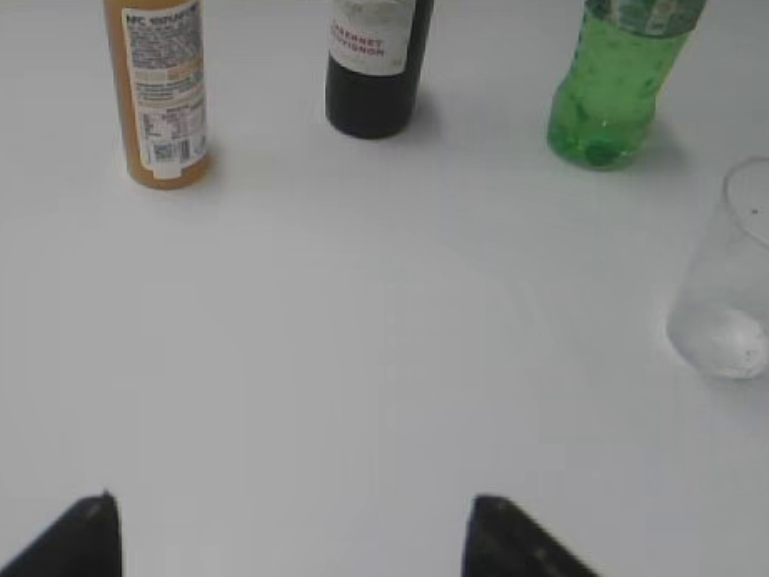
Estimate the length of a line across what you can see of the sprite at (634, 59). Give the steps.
Physical size ≈ 5.4 cm
Edges: (578, 39), (669, 72)
Apparent size = √((669 - 578)² + (72 - 39)²) = 97 px
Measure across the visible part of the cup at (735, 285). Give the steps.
Physical size ≈ 10.8 cm
Edges: (735, 165), (735, 379)
Apparent size = 379 - 165 = 214 px
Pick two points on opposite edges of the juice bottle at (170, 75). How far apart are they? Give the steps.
Physical size ≈ 5.0 cm
Edges: (114, 77), (204, 74)
Apparent size = √((204 - 114)² + (77 - 74)²) = 90 px
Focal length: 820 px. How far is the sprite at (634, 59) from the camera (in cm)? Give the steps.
Depth = focal length × physical size / apparent size = 820 × 5.4 / 97 = 45.6 cm
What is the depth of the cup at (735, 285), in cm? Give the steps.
Depth = focal length × physical size / apparent size = 820 × 10.8 / 214 = 41.4 cm
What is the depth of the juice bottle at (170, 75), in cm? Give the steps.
Depth = focal length × physical size / apparent size = 820 × 5.0 / 90 = 45.6 cm
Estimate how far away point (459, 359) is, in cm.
43.0
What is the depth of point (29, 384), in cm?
41.3
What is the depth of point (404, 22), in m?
0.477
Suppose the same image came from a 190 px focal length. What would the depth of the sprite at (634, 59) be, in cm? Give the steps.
Depth = focal length × physical size / apparent size = 190 × 5.4 / 97 = 10.6 cm
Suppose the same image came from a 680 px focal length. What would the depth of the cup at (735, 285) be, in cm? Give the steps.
Depth = focal length × physical size / apparent size = 680 × 10.8 / 214 = 34.3 cm
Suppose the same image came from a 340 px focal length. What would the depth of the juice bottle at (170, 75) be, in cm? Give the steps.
Depth = focal length × physical size / apparent size = 340 × 5.0 / 90 = 18.9 cm
